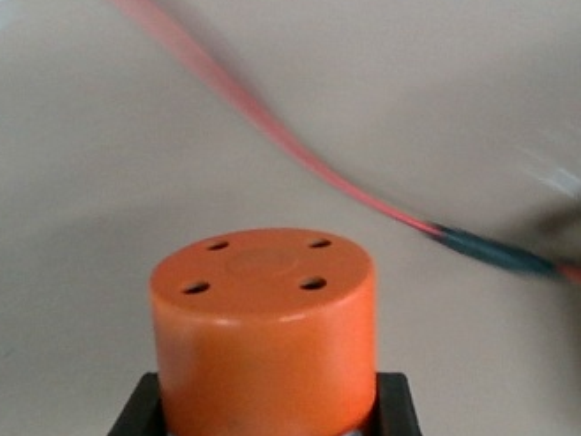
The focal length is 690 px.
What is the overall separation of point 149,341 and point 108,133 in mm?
93

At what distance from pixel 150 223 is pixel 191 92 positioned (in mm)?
57

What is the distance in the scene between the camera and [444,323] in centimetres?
30.5

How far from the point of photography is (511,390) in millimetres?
320

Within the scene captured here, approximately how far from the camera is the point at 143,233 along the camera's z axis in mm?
283

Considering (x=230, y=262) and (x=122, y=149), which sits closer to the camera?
(x=230, y=262)

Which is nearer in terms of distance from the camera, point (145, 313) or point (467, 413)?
point (145, 313)

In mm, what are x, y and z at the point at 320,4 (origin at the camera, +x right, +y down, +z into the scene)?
(11, -81, 253)

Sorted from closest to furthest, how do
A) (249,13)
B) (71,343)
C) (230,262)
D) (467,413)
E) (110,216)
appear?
(230,262) → (249,13) → (110,216) → (71,343) → (467,413)

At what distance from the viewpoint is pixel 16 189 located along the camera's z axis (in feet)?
0.898

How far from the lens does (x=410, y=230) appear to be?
0.946 feet

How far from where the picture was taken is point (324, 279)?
0.440ft

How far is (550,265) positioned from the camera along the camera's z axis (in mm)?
294

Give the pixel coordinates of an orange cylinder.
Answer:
(262, 327)

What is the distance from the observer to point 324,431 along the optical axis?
0.425 ft

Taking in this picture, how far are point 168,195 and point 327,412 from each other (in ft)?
0.540

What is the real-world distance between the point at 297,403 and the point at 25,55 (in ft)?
0.618

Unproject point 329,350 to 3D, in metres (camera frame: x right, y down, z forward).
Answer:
(0.007, 0.024, 0.126)
